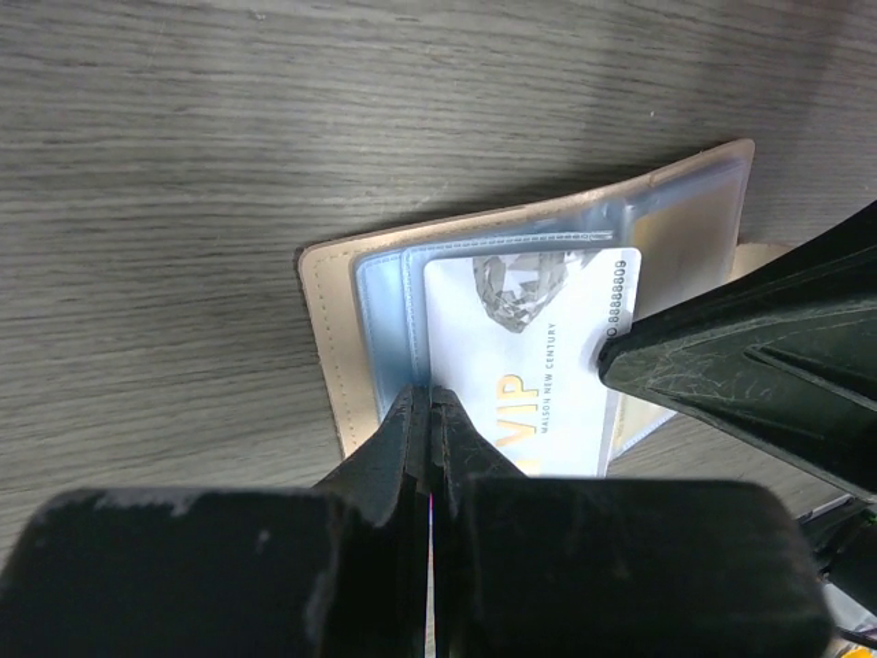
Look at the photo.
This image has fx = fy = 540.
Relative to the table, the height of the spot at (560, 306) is 0.022 m.
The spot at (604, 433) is 0.027 m above the table.
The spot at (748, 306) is 0.051 m above the table.
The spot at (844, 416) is 0.070 m above the table.
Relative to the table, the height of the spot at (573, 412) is 0.025 m.
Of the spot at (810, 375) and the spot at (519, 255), the spot at (810, 375) is higher.
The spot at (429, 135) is 0.000 m above the table.
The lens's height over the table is 0.120 m.
